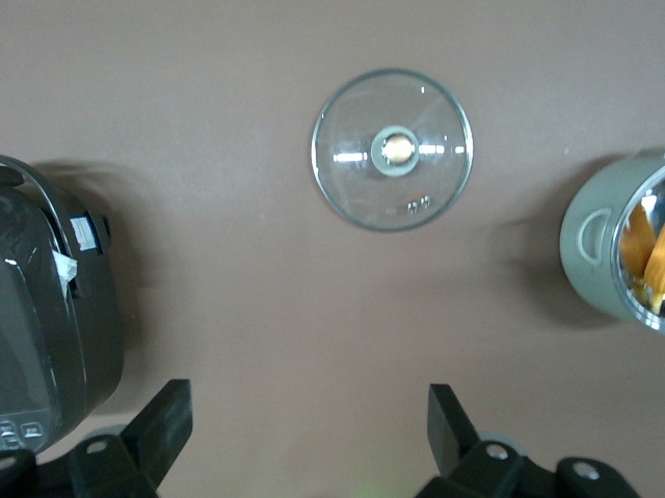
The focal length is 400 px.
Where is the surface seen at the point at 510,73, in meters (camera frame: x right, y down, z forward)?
(0.260, -0.268, 0.594)

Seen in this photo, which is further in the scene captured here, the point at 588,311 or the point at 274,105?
the point at 588,311

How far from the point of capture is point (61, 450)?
0.670 metres

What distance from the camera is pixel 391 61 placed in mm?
591

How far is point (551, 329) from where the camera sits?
644 mm

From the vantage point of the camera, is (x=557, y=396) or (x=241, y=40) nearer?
(x=241, y=40)

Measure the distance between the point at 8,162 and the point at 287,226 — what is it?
364 mm

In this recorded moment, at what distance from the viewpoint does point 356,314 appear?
25.16 inches

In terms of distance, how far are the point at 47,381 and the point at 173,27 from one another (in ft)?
1.688

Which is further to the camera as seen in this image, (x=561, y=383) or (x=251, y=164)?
(x=561, y=383)

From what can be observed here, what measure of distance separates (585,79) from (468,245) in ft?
0.988

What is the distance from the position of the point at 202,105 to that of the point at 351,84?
0.736ft

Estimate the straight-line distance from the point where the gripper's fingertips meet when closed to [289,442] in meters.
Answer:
0.568

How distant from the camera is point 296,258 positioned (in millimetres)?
627

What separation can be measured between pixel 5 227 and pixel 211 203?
25.1cm

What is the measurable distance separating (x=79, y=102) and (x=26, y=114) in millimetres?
82

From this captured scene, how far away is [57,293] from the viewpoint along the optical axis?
0.505 m

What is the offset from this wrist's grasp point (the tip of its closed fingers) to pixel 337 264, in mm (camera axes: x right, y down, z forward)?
(13, -46, 464)

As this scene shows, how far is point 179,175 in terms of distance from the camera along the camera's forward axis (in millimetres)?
609

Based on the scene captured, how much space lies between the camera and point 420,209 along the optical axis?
61.8cm

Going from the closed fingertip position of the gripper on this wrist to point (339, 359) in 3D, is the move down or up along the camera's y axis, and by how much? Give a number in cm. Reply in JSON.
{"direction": "down", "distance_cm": 10.9}

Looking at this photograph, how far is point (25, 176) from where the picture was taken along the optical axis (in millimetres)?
535

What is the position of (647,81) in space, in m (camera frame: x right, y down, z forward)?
(0.468, -0.259, 0.600)

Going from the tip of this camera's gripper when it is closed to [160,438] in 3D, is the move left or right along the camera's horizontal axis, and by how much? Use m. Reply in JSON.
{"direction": "left", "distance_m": 0.044}

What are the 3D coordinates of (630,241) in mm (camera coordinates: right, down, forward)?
(388, -16, 526)
